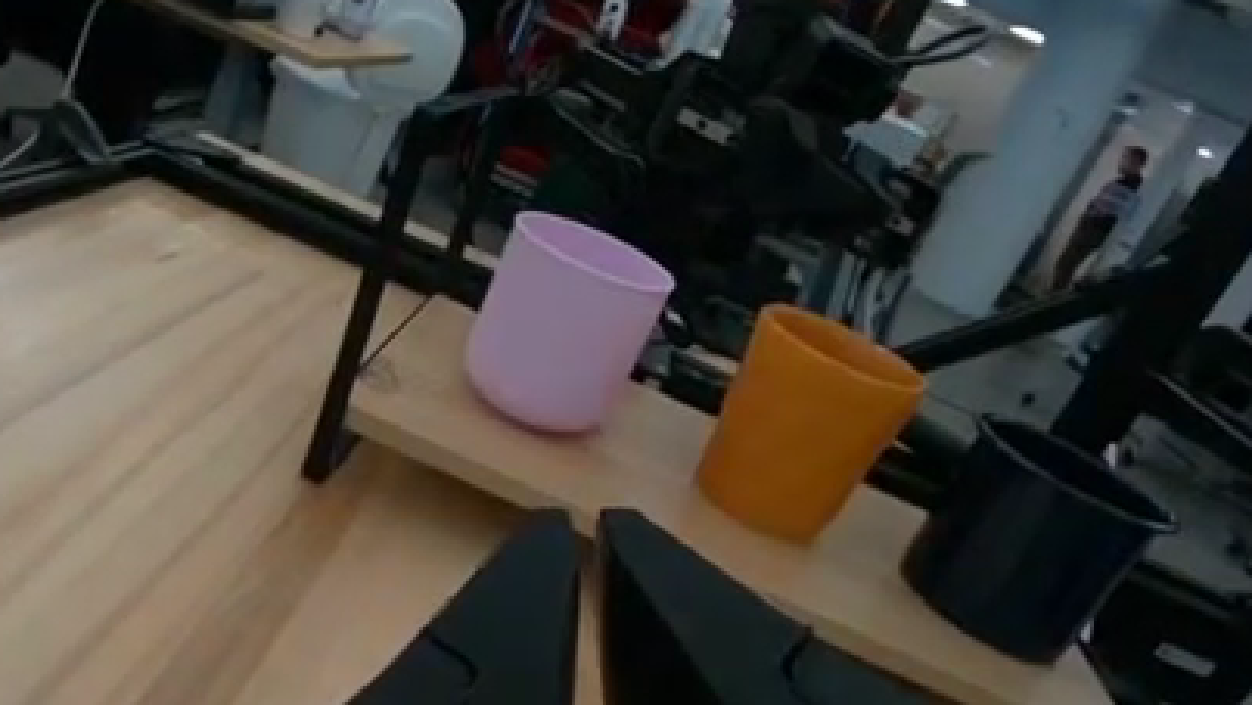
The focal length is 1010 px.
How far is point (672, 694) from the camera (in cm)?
8.1
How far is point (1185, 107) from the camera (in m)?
4.113
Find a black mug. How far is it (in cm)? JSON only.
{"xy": [1042, 526], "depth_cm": 48.8}
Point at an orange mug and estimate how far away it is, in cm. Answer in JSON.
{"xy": [821, 402], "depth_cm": 48.1}
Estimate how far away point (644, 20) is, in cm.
251.9
